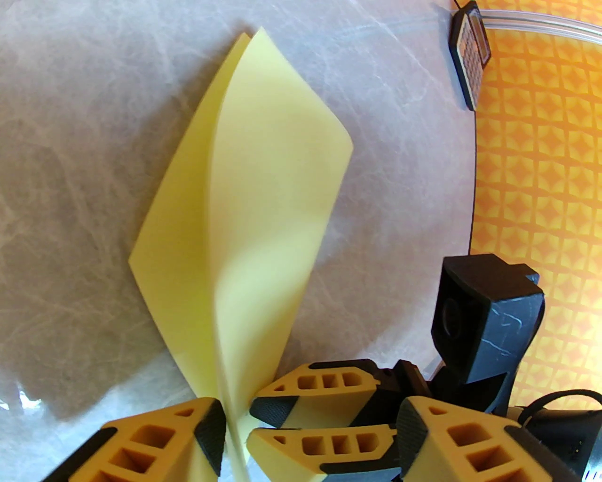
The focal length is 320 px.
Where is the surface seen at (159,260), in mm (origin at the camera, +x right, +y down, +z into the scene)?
(-50, 3, 103)

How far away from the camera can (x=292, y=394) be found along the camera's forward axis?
0.467 feet

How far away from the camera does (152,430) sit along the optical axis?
6.9cm

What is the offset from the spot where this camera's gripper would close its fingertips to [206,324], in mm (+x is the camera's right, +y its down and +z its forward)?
(-34, -16, 32)

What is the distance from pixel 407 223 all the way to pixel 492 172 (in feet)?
1.439

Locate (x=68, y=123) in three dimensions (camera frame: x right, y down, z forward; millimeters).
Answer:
(-71, -39, 68)

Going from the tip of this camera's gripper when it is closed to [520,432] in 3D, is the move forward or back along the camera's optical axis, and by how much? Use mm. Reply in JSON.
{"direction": "back", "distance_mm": 37}

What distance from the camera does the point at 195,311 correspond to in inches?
4.66

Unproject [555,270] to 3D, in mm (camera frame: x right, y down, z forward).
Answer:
(534, 39, 493)

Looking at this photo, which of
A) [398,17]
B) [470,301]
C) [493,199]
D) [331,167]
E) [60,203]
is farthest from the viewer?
[493,199]

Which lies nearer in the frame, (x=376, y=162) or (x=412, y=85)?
(x=376, y=162)

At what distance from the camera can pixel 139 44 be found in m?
0.078

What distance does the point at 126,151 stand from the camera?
0.087 metres

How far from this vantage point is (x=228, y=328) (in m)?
0.133

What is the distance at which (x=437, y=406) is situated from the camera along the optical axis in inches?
3.06

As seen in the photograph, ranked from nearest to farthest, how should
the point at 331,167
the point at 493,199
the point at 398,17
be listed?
1. the point at 331,167
2. the point at 398,17
3. the point at 493,199

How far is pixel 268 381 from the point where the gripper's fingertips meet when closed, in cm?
7.4

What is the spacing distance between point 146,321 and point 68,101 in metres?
0.081

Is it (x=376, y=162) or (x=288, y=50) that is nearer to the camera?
(x=288, y=50)

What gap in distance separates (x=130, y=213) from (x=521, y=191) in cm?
67.3

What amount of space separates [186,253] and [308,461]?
0.306 feet

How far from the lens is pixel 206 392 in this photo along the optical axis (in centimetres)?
12.8

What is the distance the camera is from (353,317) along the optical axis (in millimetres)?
223

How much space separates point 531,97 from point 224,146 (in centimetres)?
66.1

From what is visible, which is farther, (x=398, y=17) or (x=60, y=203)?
(x=398, y=17)

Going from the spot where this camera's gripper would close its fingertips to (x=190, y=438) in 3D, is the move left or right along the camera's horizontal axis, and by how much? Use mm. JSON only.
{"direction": "left", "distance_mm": 22}

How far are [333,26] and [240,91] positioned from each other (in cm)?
8.9
